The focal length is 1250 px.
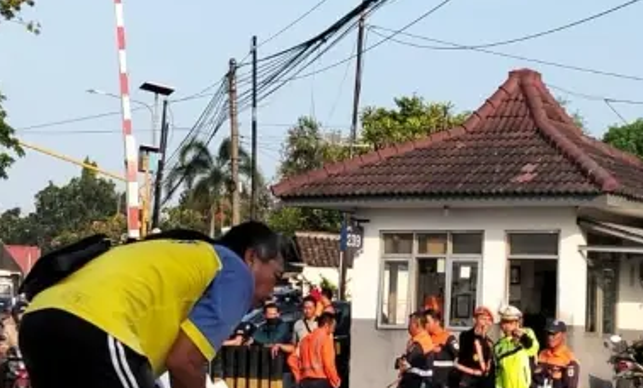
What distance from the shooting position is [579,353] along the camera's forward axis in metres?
17.7

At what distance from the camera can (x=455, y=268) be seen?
18688 millimetres

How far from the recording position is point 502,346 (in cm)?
1078

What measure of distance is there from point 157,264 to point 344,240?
49.0 feet

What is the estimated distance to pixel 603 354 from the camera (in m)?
18.3

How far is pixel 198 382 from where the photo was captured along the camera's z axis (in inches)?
172

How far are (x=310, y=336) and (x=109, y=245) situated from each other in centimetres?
734

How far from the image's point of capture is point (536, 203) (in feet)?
58.0

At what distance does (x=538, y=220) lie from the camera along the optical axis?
1795 cm

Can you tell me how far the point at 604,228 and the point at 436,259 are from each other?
100 inches

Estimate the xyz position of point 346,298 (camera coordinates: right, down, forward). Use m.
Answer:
(0.46, 1.97, 23.40)

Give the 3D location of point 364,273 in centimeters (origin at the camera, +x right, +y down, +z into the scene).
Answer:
(67, 122, 1914)

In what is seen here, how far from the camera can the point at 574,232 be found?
17.7 m

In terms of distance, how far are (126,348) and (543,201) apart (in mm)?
13848

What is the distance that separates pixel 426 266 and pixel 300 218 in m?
25.4

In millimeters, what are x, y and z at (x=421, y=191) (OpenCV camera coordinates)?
(1464, -34, 18371)

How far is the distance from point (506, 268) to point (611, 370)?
212 centimetres

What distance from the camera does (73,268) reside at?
14.5ft
